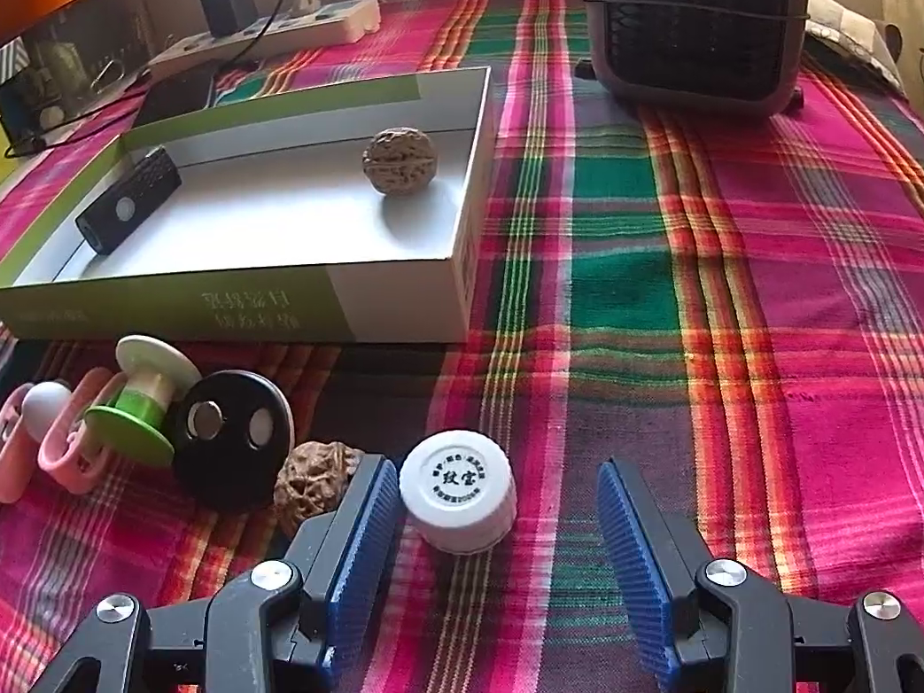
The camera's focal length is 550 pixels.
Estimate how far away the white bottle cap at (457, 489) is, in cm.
13.2
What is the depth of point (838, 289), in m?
0.175
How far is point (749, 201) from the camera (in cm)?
21.6
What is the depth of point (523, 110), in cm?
28.5
